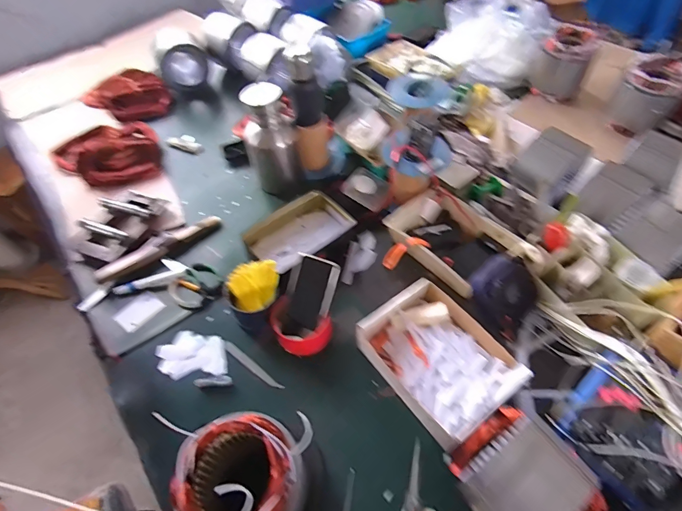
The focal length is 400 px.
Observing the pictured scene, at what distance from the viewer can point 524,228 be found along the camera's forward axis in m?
0.85

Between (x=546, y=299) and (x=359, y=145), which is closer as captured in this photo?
(x=546, y=299)

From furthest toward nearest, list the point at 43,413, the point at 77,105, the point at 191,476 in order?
the point at 43,413, the point at 77,105, the point at 191,476

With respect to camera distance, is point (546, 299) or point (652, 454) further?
point (546, 299)

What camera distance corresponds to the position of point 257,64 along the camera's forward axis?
1185 mm

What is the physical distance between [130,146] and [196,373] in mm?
698

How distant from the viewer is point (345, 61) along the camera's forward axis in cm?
109.1

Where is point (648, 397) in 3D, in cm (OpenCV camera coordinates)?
(45.9, 21.2, 57.4)

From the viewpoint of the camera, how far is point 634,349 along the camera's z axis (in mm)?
626

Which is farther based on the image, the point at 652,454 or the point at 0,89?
the point at 0,89

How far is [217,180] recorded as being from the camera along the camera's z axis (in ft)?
3.51

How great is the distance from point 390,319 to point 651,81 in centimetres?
93.9

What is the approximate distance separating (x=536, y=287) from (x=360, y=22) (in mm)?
1141

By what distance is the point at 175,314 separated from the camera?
2.663 ft

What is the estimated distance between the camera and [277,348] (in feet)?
2.56

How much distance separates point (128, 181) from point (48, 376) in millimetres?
1044

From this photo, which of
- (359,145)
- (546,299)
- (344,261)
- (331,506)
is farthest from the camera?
(359,145)

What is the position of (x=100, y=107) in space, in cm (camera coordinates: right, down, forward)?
(-74.2, -45.9, 125.7)

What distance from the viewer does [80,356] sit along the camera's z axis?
1648mm

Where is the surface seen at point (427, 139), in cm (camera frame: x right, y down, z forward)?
(17.7, -23.7, 80.2)

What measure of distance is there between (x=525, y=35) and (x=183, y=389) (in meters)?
1.32

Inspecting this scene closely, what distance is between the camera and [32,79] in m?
1.28

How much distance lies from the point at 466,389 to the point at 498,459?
165mm
